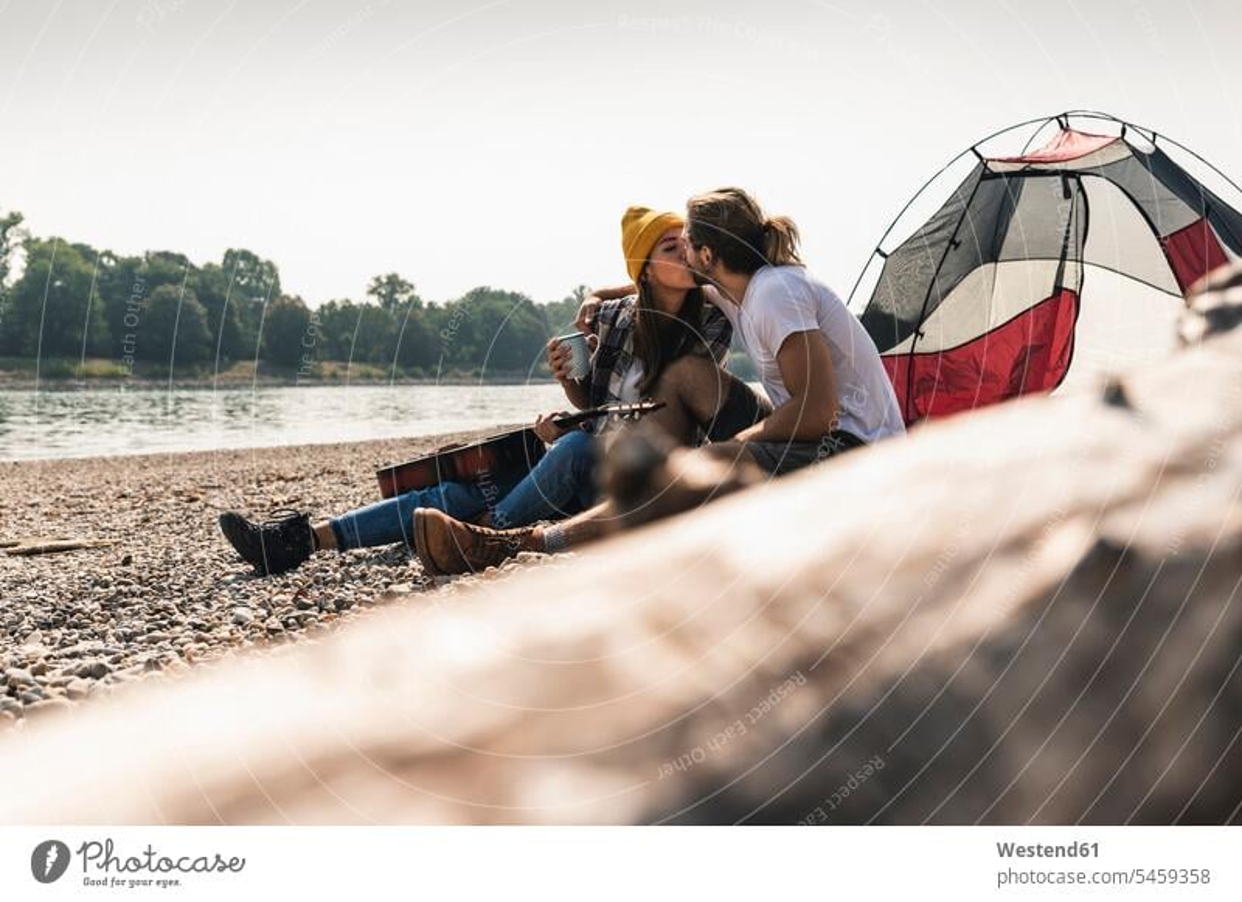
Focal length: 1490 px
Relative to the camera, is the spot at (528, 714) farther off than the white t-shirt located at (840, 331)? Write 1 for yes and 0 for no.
0
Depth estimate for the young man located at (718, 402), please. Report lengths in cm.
438.4 centimeters
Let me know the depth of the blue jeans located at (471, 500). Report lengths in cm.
459.3 centimeters
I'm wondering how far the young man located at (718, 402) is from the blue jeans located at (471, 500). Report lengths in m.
0.830 meters
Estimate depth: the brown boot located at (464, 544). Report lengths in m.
4.020 meters
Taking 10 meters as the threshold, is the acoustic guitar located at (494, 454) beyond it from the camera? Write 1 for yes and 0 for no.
0
